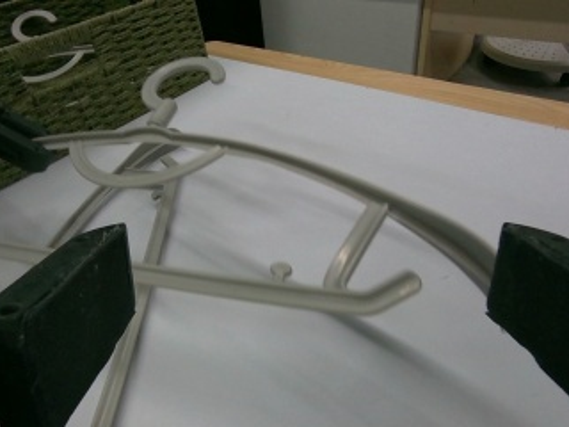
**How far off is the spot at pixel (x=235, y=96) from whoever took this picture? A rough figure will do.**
49cm

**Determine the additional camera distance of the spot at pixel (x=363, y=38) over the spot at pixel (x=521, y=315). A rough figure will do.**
144cm

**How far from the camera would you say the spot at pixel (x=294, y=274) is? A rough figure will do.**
27cm

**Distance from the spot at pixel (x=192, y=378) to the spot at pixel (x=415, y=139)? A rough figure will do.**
29cm

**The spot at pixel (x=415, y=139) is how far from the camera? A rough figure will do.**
38cm

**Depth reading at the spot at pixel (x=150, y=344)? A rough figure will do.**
24cm

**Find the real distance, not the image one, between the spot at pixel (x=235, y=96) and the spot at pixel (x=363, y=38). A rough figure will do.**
122cm

